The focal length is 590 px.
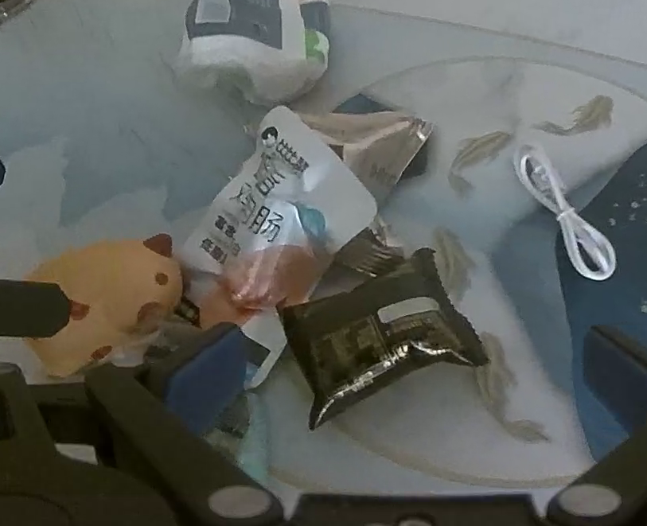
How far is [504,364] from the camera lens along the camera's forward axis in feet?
0.748

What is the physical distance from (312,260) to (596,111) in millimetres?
181

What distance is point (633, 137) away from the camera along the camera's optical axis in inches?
11.07

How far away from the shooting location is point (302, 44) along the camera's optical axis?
310mm

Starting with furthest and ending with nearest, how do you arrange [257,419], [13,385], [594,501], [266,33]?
1. [266,33]
2. [257,419]
3. [13,385]
4. [594,501]

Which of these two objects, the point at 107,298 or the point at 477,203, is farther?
the point at 477,203

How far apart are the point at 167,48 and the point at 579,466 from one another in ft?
1.179

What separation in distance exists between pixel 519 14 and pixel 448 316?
0.794ft

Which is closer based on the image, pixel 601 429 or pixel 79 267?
pixel 601 429

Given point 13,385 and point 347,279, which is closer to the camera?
point 13,385

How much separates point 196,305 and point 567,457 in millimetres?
167

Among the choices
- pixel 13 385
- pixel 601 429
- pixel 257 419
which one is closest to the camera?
pixel 13 385

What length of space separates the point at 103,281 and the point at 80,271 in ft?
0.037

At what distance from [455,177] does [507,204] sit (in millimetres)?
30

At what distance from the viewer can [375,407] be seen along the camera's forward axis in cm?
22.8

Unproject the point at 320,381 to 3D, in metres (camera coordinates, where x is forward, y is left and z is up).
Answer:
(0.217, 0.002, -0.044)

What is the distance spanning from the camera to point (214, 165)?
31.5cm

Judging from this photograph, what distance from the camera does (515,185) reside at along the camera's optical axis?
27.7 cm

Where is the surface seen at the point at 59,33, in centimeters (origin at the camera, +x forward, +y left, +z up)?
(43.4, 22.8, 18.2)

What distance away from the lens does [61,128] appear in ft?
1.176

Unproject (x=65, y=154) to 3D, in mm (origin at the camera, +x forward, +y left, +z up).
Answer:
(343, 163, 62)

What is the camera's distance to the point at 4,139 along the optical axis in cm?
36.6

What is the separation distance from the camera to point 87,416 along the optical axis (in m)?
0.084
